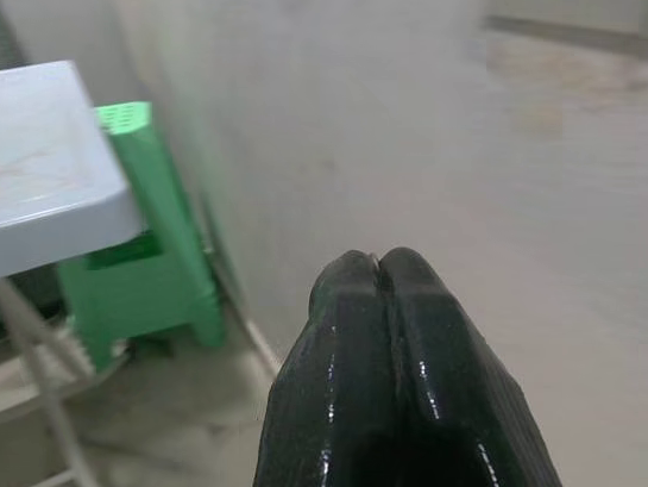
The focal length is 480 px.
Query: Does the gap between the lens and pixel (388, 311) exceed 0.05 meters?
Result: Yes
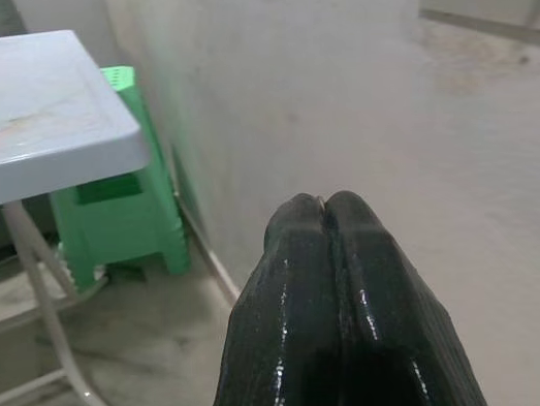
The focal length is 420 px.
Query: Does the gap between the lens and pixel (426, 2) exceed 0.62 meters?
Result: No
